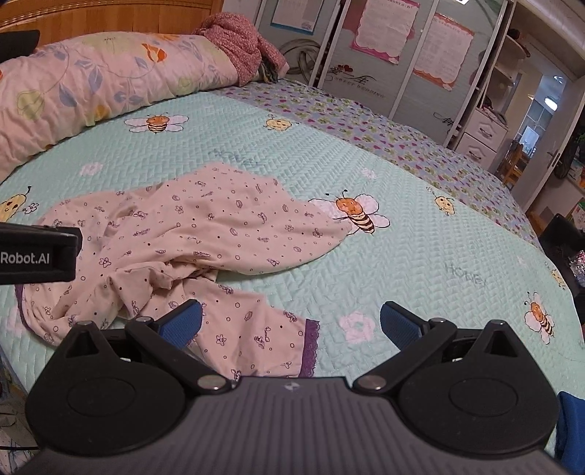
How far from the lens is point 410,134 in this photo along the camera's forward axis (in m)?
1.22

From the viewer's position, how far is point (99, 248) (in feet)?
0.94

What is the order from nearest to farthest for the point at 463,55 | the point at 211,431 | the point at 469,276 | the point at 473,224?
the point at 211,431
the point at 469,276
the point at 473,224
the point at 463,55

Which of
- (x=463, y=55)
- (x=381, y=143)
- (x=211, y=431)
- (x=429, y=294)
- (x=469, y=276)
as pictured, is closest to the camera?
(x=211, y=431)

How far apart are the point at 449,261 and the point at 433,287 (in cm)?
12.0

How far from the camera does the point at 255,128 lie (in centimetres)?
73.3

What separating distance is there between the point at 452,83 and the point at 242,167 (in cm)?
213.1

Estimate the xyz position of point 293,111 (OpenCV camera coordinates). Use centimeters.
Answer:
(-0.5, -47.7, 95.2)

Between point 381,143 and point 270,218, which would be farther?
point 381,143

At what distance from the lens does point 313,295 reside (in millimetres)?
352

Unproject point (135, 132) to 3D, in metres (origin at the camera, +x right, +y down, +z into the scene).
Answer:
(-0.397, -0.264, 0.564)

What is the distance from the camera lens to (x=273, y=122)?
2.609 ft

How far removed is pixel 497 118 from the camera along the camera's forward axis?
1.67 m

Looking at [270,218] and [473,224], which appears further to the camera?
[473,224]

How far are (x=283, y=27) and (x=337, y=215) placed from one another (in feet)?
7.50

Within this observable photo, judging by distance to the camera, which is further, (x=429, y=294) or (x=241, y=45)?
(x=241, y=45)

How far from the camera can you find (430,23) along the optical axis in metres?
1.46

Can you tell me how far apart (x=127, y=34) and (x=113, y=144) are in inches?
18.93

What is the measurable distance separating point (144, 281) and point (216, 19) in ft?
4.53

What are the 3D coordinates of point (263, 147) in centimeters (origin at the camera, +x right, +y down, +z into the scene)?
(-7.7, -22.5, 64.8)

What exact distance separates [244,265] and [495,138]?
2432 millimetres

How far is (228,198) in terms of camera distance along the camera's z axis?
1.301 ft

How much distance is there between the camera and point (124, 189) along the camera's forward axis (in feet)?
1.35
